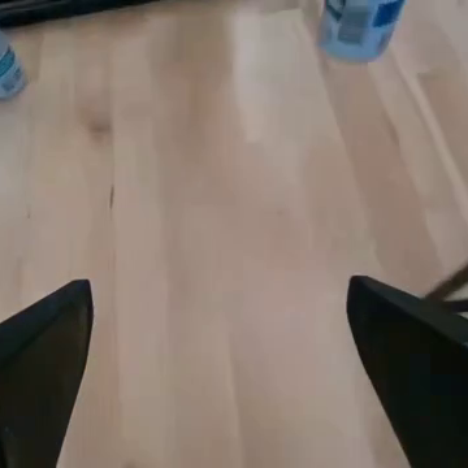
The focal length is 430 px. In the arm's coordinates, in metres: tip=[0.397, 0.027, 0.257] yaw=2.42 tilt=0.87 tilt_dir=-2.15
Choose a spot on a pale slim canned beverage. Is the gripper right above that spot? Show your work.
Pale slim canned beverage: at (358, 21)
Where the gripper would land: (244, 411)
Offset right in the image: about 0.105 m
Offset up in the image: about 0.252 m
Image right, in the arm's axes = (cos(yaw), sin(yaw)) = (cos(2.42), sin(2.42)) = (-0.751, 0.661)
Image up, in the arm's axes = (-sin(yaw), cos(yaw)) = (-0.661, -0.751)
Move = offset right * image right + offset up * image up = 0.105 * (-0.751, 0.661) + 0.252 * (-0.661, -0.751) = (-0.245, -0.120) m
Target = tip + move = (0.397, 0.027) + (-0.245, -0.120) = (0.152, -0.093) m
Length of the move = sqrt((-0.245)^2 + (-0.120)^2) = 0.273 m
Lined up (within 0.02 m)? 0.273 >= 0.02, so no
